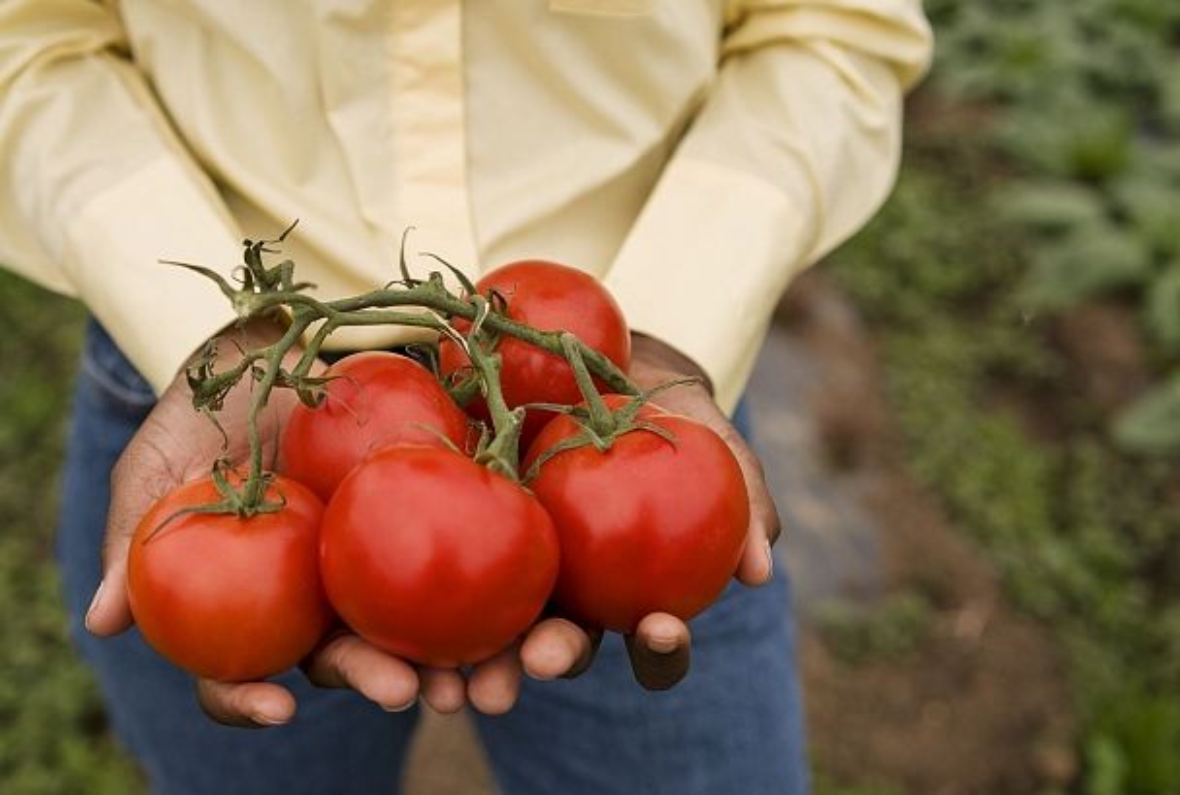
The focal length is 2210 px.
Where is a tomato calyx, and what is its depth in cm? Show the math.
Pixel: (600, 413)
Edges: (524, 474), (699, 379)
Size in the image = √((699 − 524)² + (474 − 379)²) = 199 px
Real size ≈ 6.4 cm
Distance from the camera = focal length × real size ÷ size in the image = 2210 × 6.4 ÷ 199 = 71.1 cm
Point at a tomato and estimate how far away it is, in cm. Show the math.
Pixel: (435, 555)
Edges: (325, 512), (546, 598)
Size in the image = √((546 − 325)² + (598 − 512)²) = 237 px
Real size ≈ 7.4 cm
Distance from the camera = focal length × real size ÷ size in the image = 2210 × 7.4 ÷ 237 = 69.0 cm
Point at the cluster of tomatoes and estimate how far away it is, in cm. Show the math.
Pixel: (449, 510)
Edges: (129, 592), (722, 446)
Size in the image = √((722 − 129)² + (592 − 446)²) = 611 px
Real size ≈ 19.5 cm
Distance from the camera = focal length × real size ÷ size in the image = 2210 × 19.5 ÷ 611 = 70.5 cm
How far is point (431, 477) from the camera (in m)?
0.688
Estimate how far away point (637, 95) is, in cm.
85.3
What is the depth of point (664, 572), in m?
0.709
